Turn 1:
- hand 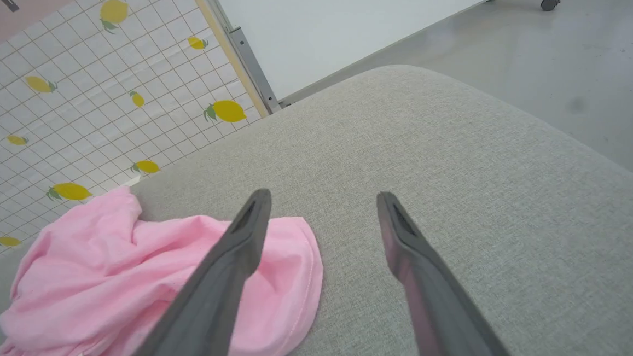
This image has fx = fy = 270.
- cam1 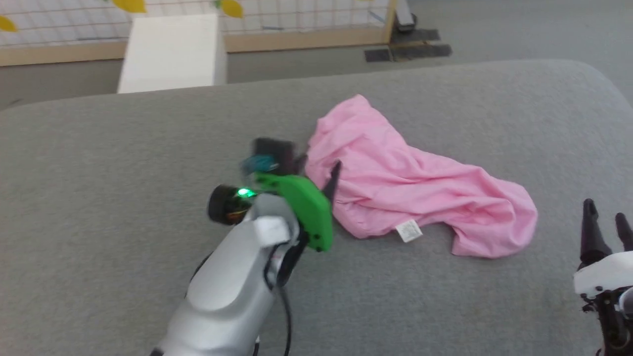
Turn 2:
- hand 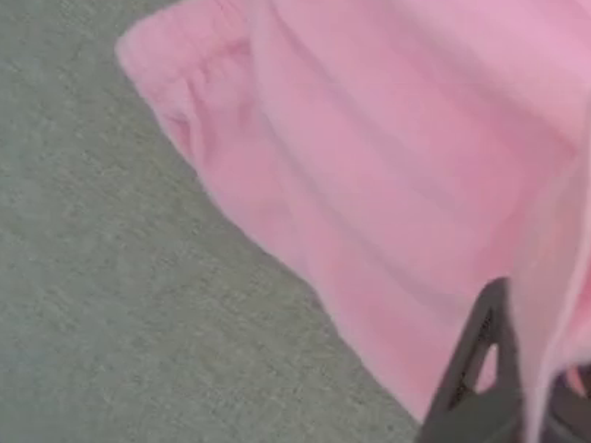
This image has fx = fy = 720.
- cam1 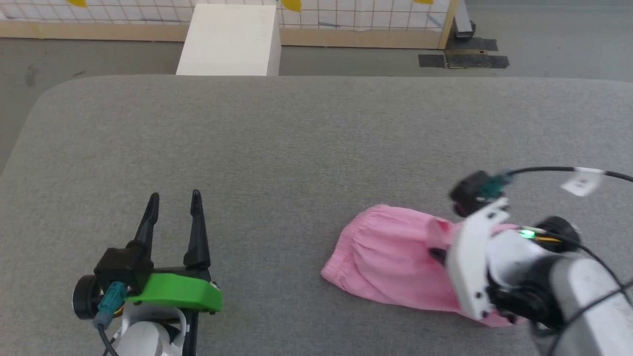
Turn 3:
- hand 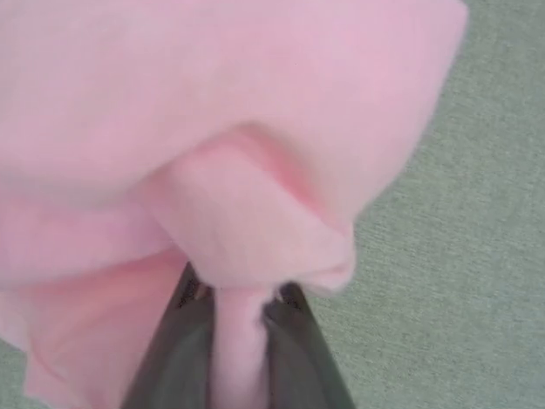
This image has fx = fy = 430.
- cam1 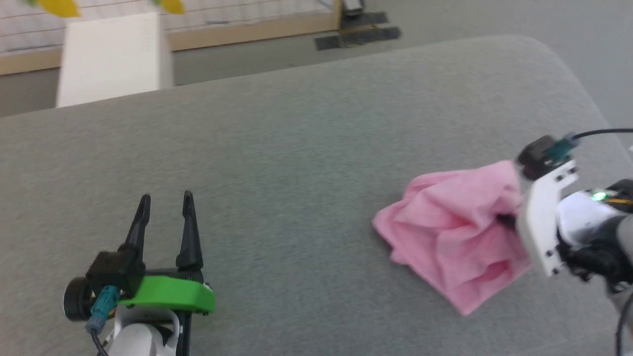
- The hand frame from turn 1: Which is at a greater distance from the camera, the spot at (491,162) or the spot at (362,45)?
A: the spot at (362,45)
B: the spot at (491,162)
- A
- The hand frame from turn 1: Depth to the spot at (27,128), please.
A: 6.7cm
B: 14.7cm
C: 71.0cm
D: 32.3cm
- C
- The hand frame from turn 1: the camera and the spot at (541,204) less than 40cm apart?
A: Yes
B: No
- A
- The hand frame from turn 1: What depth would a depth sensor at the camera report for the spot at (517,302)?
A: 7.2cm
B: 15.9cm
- B
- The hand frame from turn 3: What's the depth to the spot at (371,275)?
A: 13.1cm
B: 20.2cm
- B
